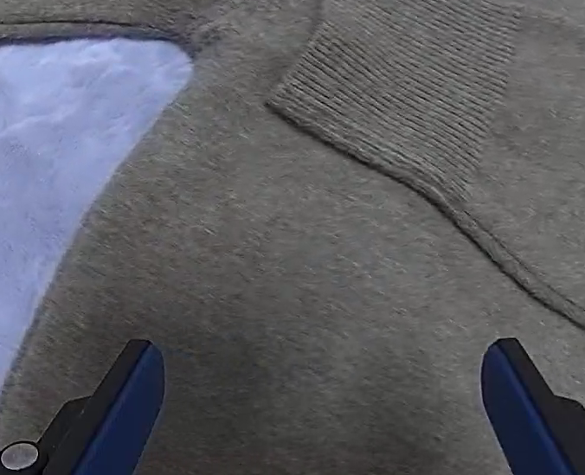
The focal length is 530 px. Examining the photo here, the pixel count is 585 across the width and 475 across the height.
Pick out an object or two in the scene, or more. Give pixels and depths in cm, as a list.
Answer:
- olive knit sweater [335, 157]: 17.5 cm
- ribbed cuff [404, 36]: 17.8 cm

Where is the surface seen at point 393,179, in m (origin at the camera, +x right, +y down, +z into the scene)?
(0.034, -0.019, 0.175)

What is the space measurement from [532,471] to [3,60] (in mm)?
206

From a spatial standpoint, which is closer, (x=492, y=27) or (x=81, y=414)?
(x=81, y=414)

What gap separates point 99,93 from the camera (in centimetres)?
17.3

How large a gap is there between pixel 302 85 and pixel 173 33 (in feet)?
0.163

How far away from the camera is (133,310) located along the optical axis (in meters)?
0.167

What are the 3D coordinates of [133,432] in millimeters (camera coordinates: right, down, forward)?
(-31, 38, 97)

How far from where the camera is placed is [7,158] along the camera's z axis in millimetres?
169

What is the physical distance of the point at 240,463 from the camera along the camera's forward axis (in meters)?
0.163

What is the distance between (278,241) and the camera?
172mm

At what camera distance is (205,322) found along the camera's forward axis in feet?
0.550

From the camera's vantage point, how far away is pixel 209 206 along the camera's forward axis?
0.564 feet

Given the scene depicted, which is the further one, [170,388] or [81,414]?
[170,388]

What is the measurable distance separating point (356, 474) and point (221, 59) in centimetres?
14.7

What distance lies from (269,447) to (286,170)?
9.1 cm

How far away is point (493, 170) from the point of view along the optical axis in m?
0.177
